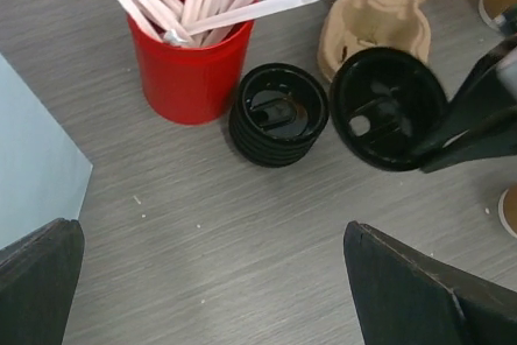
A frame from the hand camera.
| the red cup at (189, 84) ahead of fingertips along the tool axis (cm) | 23.2 |
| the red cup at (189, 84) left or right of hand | left |
